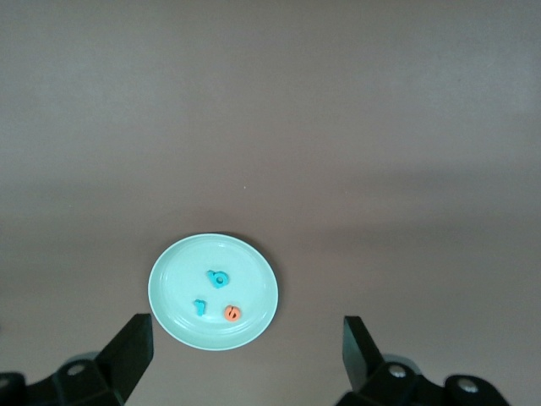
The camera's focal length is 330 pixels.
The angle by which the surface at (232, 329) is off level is 24 deg.
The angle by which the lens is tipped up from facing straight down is 14 deg.
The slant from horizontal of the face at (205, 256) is 3 deg.
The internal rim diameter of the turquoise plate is 7 in.
